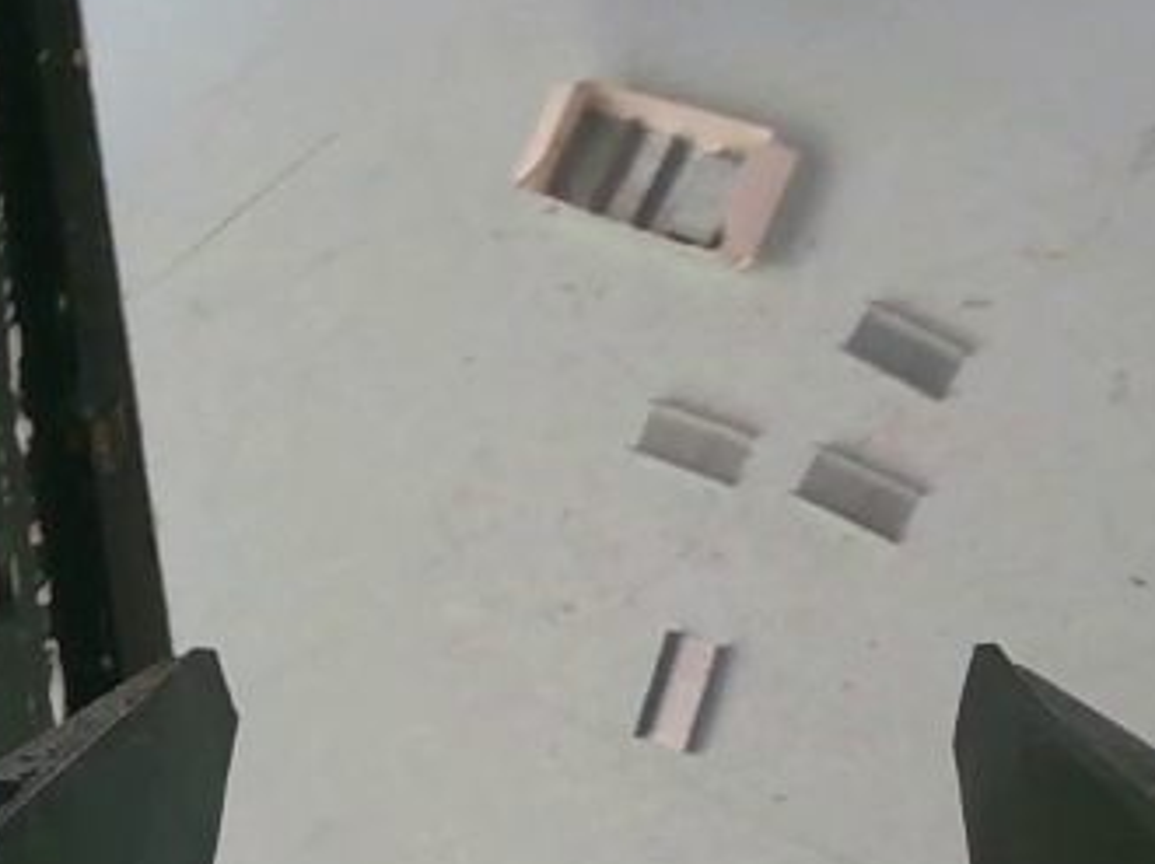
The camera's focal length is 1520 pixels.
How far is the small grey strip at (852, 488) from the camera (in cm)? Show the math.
True size ~ 2.6 cm
Edges: (808, 466), (912, 517)
Size in pixels = sqrt((912 - 808)**2 + (517 - 466)**2) = 116 px
Distance from the camera = focal length * true size / size in pixels = 1520 * 2.6 / 116 = 34.1 cm
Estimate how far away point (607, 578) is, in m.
0.36
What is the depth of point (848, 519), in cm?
34.5
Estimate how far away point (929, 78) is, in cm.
36.3
